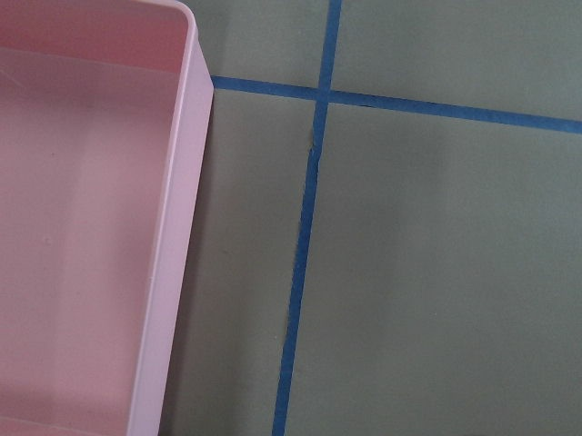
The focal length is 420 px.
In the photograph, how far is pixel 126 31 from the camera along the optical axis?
11.53 inches

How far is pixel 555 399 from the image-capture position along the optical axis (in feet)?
1.12

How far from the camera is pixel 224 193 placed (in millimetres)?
349

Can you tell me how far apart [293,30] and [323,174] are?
0.12 meters

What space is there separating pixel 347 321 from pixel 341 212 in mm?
90

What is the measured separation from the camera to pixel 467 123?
0.35m

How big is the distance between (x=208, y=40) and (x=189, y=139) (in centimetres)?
11.7

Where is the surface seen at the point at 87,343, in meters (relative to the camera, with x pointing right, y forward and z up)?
(-0.169, 0.347, -0.105)

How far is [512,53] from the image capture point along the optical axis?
34.7 centimetres

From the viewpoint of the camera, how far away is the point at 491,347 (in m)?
0.34

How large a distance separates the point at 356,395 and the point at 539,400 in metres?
0.15

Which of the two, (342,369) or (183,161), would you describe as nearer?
(183,161)

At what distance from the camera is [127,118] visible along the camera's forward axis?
0.35m

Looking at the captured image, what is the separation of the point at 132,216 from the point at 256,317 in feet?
0.44

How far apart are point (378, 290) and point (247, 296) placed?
108 mm

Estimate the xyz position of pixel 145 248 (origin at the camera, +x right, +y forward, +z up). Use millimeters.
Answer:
(-121, 347, -26)

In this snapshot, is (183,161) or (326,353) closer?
(183,161)

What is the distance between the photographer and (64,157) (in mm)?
351

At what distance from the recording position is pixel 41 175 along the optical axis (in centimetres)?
35.1

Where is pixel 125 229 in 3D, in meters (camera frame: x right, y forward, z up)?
(-0.138, 0.348, -0.011)
